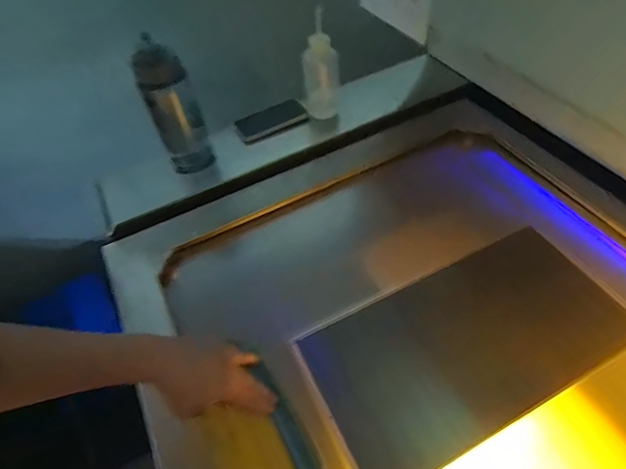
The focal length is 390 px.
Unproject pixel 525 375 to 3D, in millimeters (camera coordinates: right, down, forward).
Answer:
(349, 233, 645)

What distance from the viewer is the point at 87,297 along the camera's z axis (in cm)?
125.0

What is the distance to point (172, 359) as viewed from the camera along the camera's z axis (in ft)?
1.491

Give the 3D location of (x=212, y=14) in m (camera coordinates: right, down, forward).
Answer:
(-0.191, -0.421, 0.746)

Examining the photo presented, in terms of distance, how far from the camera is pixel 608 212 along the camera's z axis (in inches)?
34.15

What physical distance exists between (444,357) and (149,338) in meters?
0.485

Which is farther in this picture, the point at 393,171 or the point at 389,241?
the point at 389,241

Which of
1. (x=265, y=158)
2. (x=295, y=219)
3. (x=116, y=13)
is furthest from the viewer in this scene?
(x=295, y=219)

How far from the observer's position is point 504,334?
2.184 feet

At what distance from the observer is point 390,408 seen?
67.4cm

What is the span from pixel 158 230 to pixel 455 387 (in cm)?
59.8

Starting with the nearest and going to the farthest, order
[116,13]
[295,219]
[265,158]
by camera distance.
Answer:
[116,13]
[265,158]
[295,219]

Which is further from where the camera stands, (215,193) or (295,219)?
(295,219)

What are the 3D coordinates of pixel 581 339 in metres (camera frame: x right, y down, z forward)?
(0.428, 0.168, 0.624)

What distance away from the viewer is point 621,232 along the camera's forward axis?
2.835ft

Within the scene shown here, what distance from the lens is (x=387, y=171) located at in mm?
911

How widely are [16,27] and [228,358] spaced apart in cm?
59.4

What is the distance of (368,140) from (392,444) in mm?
584

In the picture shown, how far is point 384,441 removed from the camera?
661 millimetres

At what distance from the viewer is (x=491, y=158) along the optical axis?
0.901 m

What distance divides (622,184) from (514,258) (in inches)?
14.59

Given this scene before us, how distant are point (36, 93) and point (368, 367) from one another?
0.844 m

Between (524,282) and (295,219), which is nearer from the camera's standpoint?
(524,282)
